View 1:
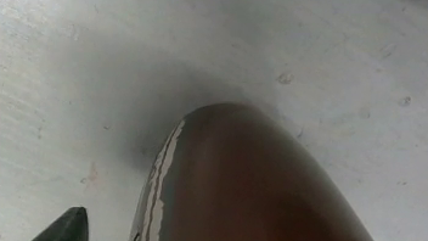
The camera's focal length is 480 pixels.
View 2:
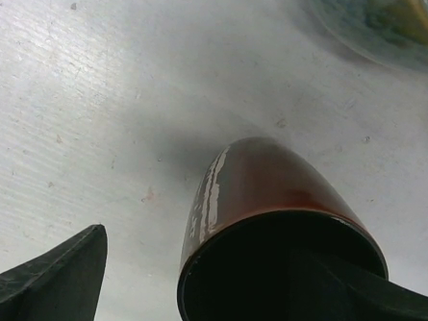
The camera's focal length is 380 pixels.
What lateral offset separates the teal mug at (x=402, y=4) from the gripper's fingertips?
4.8 centimeters right, roughly.
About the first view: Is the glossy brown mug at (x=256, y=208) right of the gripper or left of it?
Going by the photo, right.
